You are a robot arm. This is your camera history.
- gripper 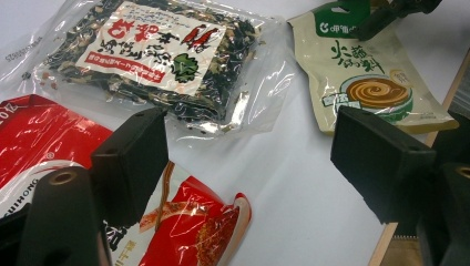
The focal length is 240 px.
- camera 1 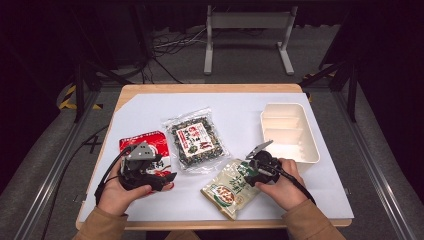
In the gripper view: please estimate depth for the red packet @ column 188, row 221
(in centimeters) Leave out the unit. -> 16.4
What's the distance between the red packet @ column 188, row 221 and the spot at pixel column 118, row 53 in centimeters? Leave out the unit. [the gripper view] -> 17.2
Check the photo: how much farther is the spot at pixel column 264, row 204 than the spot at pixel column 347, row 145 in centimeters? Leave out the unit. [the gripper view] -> 9.6
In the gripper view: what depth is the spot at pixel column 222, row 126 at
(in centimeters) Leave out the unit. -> 20.4
